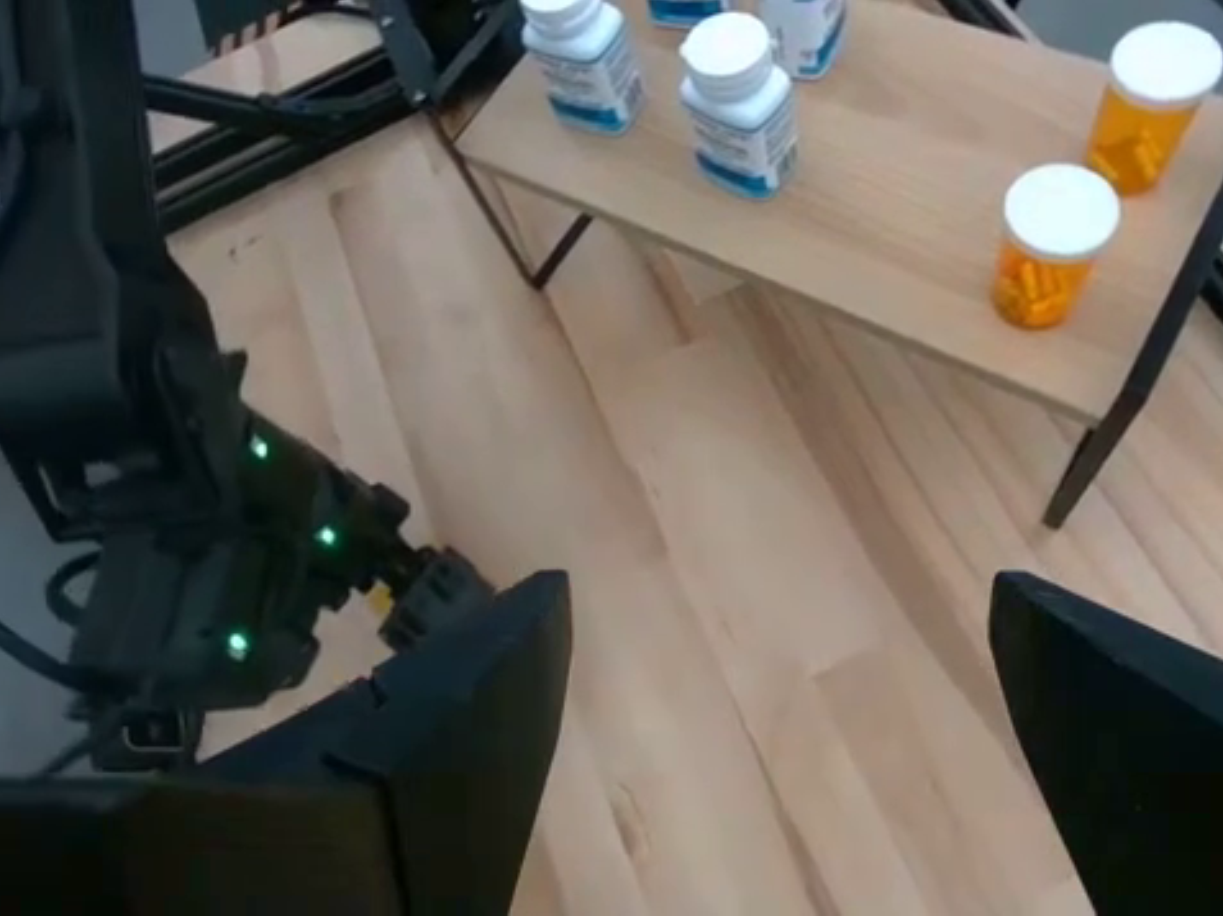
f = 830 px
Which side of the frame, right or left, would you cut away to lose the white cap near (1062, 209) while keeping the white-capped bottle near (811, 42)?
right

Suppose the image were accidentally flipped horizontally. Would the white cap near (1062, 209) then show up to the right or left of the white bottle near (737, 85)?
left

